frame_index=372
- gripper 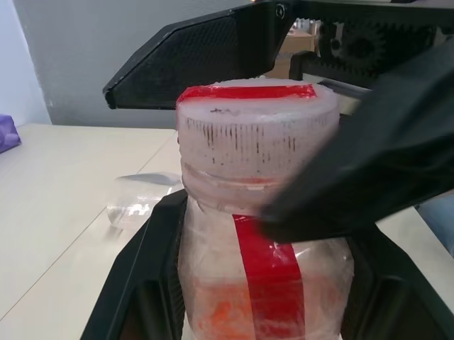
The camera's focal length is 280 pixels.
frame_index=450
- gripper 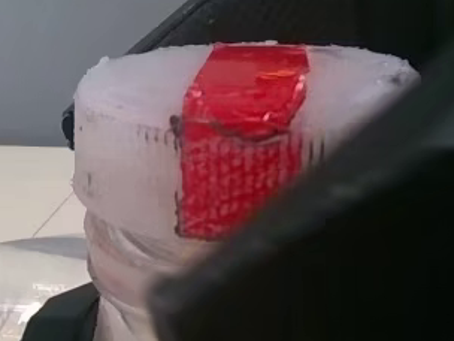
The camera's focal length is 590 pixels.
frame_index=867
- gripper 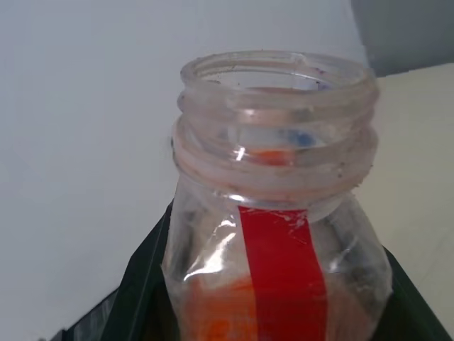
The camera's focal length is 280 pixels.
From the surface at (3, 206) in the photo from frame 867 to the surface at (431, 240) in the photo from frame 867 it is 0.60 m.
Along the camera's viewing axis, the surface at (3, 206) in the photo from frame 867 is 0.45 m out.
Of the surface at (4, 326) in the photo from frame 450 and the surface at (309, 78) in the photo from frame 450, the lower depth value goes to the surface at (309, 78) in the photo from frame 450.
